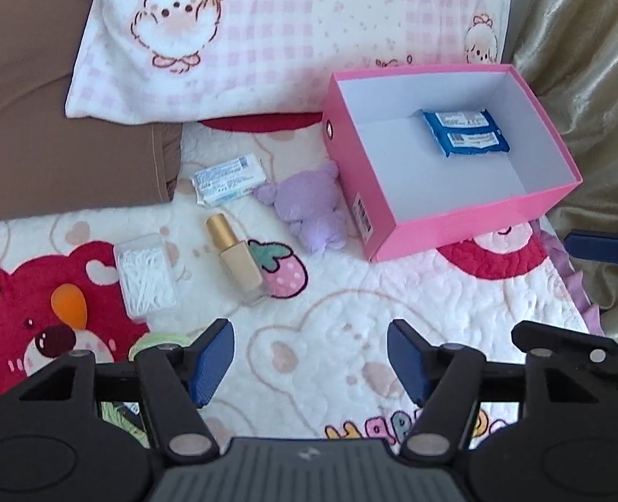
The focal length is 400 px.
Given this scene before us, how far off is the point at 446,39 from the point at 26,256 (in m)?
0.643

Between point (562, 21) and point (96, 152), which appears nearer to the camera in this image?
point (96, 152)

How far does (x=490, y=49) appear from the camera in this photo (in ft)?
1.806

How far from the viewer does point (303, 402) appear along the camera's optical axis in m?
0.404

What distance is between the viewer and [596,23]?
541 millimetres

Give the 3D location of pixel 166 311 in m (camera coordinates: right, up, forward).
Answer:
(-0.158, -0.068, 0.427)

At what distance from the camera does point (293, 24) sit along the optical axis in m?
0.427

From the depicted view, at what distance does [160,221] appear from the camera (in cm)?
46.2

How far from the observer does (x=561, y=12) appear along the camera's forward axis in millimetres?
560

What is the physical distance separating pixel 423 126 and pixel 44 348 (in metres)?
0.581

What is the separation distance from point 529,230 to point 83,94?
0.596 metres

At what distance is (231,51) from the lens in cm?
39.5

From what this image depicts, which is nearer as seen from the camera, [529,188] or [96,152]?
[96,152]

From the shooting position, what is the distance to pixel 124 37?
0.342 meters

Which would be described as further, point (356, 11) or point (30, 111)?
point (356, 11)

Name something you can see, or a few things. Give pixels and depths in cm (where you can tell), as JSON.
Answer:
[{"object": "blue packet", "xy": [465, 132], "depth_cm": 54.0}, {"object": "orange sponge", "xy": [69, 306], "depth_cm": 38.3}, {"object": "white packet", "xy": [229, 178], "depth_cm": 46.8}, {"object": "pink box", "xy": [465, 223], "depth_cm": 43.0}, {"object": "clear swab box", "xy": [145, 275]}, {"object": "gold-capped bottle", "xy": [237, 259], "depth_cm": 43.5}]

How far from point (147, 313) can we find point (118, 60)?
0.895 feet

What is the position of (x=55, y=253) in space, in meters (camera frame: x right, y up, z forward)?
(-0.308, -0.006, 0.423)
